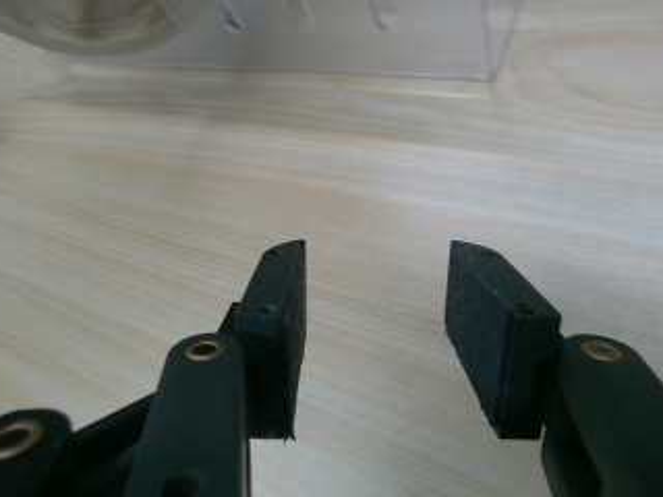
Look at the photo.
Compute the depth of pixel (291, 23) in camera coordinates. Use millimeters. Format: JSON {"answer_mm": 189}
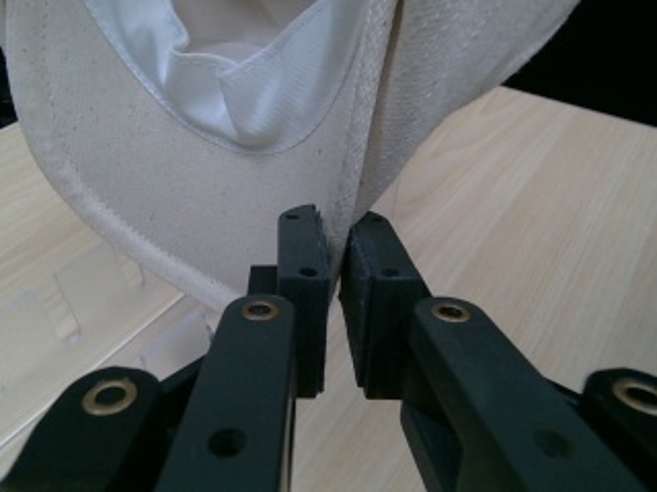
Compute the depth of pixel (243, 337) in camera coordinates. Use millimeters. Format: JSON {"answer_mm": 68}
